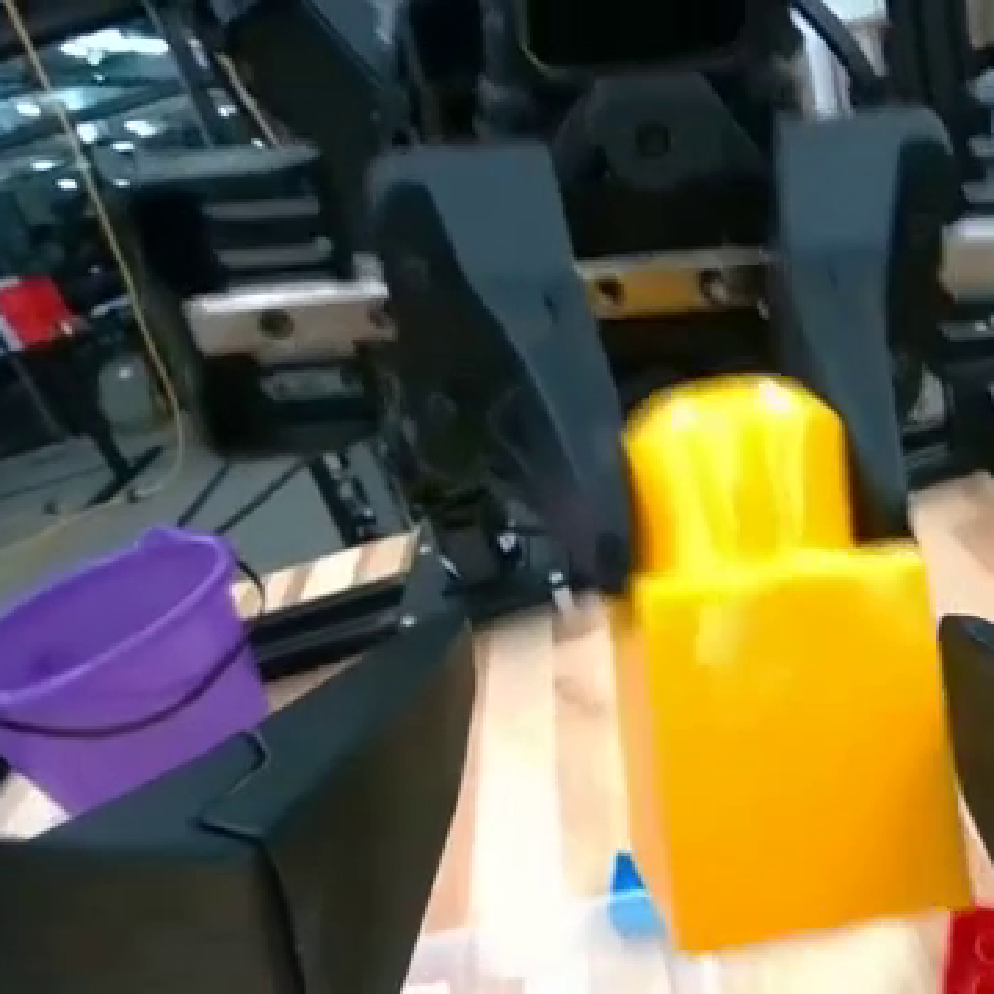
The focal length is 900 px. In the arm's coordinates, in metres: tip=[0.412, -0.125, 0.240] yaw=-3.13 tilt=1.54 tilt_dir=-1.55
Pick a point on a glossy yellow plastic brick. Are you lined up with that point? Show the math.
Glossy yellow plastic brick: at (777, 650)
Where the gripper would land if lowered straight down: (714, 661)
Error right in the picture: about 0.007 m
Error up in the picture: about -0.015 m
Picture right, in the arm's axes = (cos(yaw), sin(yaw)) = (cos(-3.13), sin(-3.13)) = (-1.000, -0.012)
Picture up, in the arm's axes = (-sin(yaw), cos(yaw)) = (0.012, -1.000)
Move = error right * picture right + error up * picture up = 0.007 * (-1.000, -0.012) + (-0.015) * (0.012, -1.000) = (-0.007, 0.015) m
New position = tip + move = (0.412, -0.125) + (-0.007, 0.015) = (0.405, -0.110) m
Length of the move = sqrt((-0.007)^2 + 0.015^2) = 0.017 m
Lined up (within 0.02 m)? 0.017 < 0.02, so yes
